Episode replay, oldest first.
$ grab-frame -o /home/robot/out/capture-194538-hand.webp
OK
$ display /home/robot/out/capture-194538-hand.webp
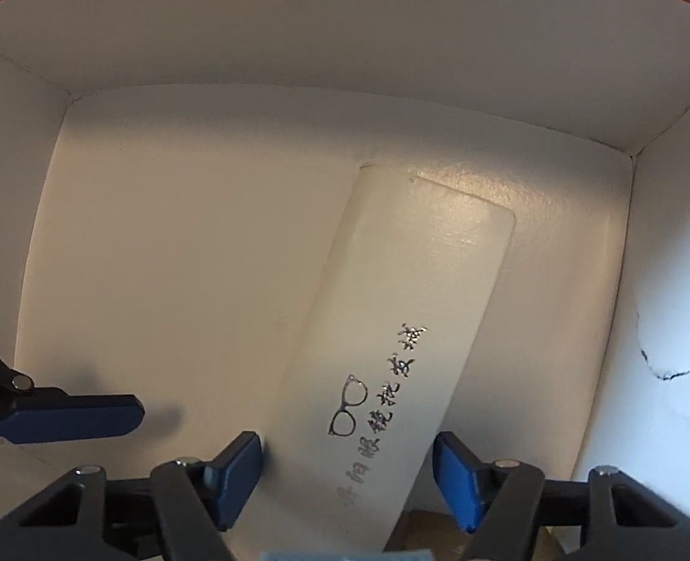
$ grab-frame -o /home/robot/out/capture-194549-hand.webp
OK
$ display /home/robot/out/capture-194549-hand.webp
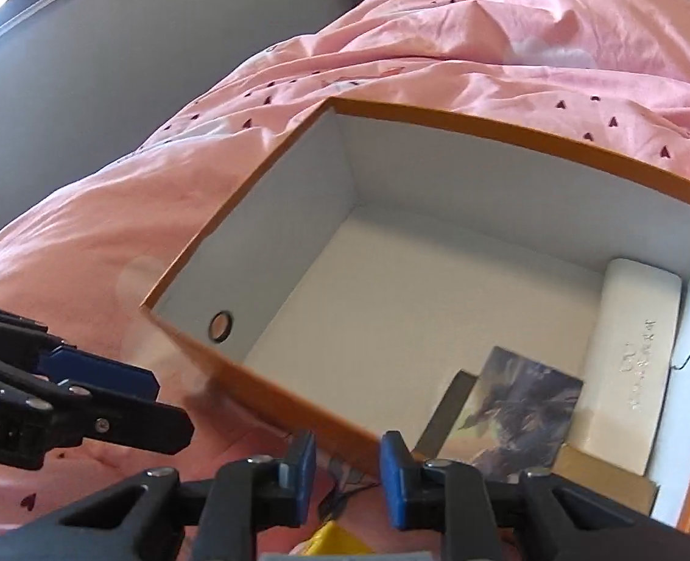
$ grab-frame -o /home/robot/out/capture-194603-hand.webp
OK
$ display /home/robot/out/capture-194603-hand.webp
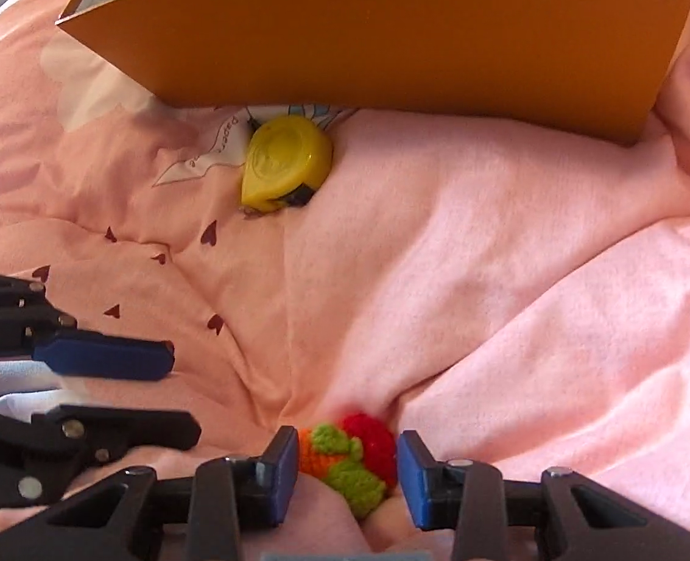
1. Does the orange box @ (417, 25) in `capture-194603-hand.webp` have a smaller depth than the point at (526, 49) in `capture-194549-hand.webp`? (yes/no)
yes
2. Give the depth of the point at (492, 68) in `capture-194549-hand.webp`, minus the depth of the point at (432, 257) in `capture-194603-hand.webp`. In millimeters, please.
385 millimeters
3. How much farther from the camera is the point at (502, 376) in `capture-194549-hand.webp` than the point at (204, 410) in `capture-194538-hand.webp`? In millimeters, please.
61 millimeters
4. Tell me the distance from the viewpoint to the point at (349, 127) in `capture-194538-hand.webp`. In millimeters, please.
169 millimeters
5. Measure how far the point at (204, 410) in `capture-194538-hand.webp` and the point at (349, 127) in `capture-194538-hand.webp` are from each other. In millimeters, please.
126 millimeters
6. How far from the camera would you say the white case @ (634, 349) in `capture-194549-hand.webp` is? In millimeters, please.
250 millimeters
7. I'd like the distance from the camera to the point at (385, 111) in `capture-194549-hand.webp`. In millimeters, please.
324 millimeters
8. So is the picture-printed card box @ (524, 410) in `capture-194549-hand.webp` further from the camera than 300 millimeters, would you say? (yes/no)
no
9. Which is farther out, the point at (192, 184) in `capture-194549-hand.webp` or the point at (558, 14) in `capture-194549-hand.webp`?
the point at (558, 14) in `capture-194549-hand.webp`
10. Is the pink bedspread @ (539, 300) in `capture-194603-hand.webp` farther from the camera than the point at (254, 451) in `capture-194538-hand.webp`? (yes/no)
yes
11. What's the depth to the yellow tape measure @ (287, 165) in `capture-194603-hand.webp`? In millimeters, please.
235 millimeters
